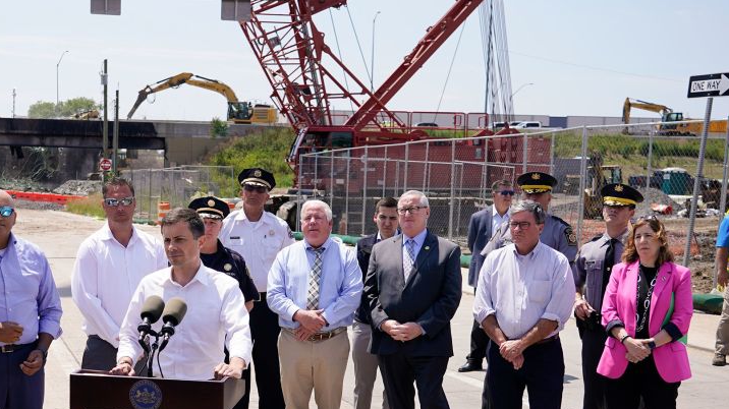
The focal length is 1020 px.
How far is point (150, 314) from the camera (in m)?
3.98
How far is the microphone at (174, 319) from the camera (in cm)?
396.9
